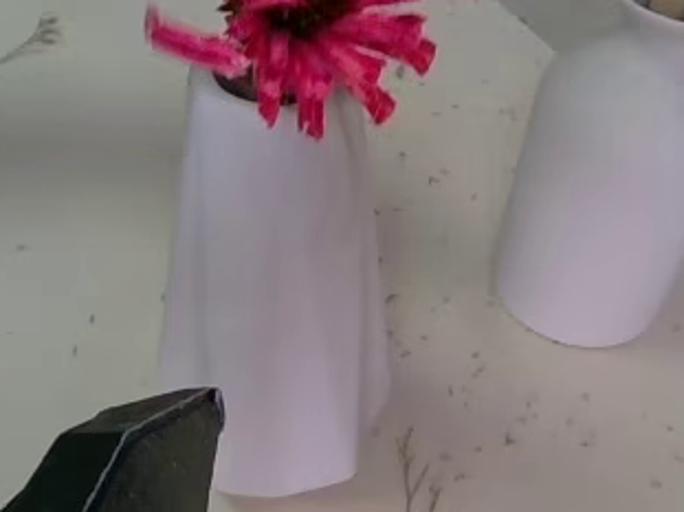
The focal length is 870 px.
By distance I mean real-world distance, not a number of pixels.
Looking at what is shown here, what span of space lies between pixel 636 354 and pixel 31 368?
0.240 m

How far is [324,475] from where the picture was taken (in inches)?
11.24

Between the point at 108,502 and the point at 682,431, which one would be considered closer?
the point at 108,502

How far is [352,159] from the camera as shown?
226 millimetres

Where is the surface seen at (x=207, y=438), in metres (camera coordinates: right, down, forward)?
(-0.016, 0.022, 0.104)

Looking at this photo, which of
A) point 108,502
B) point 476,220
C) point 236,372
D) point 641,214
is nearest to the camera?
point 108,502

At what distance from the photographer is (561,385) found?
13.45 inches

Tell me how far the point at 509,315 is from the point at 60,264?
0.616 ft

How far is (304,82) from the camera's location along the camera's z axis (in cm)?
17.5

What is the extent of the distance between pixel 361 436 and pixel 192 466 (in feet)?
0.630

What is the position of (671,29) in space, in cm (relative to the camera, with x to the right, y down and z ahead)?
(10.5, -7.2, 27.4)

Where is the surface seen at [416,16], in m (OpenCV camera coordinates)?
(0.015, -0.047, 0.176)

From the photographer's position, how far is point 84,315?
1.143ft

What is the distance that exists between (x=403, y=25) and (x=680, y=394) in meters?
0.235

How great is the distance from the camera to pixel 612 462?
31.6 centimetres

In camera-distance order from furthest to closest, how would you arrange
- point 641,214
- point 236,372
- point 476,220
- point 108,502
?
1. point 476,220
2. point 641,214
3. point 236,372
4. point 108,502

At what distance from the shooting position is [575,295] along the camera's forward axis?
337 millimetres

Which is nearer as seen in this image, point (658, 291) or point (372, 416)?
point (372, 416)

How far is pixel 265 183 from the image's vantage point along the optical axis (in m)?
0.217

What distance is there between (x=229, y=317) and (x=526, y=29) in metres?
0.374

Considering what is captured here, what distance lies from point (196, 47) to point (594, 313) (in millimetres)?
212

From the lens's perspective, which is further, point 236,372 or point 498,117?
point 498,117

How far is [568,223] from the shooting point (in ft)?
1.039
